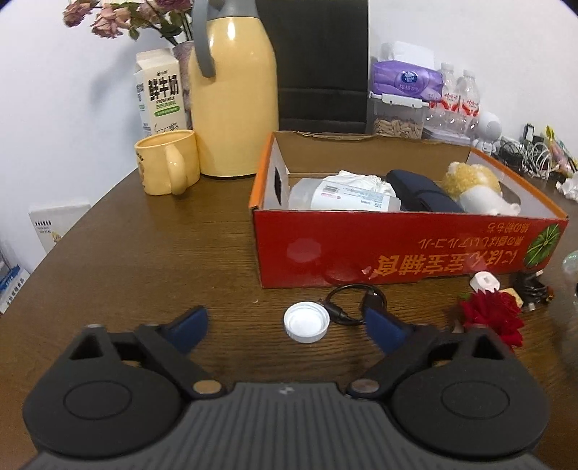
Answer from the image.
(1) In this picture, how far from the camera is the surface at (251, 396) in mm?
Solution: 56 mm.
(2) Locate a white cap and estimate the distance from the camera (mm). Answer 'not visible' if you can't see it.
Solution: (305, 322), 174 mm
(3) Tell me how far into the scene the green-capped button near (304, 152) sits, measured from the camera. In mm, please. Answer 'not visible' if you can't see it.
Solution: not visible
